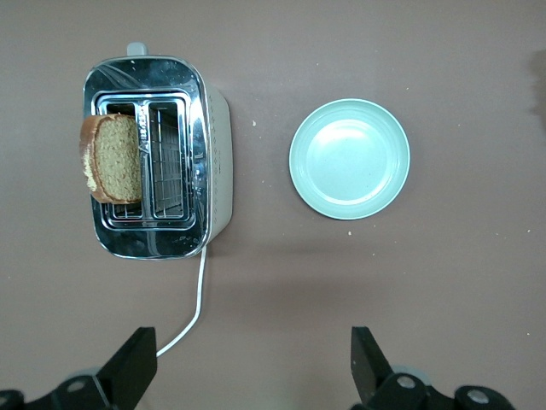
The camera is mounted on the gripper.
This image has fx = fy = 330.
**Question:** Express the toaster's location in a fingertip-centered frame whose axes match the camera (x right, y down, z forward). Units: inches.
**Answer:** (-4.0, -6.8, 8.9)

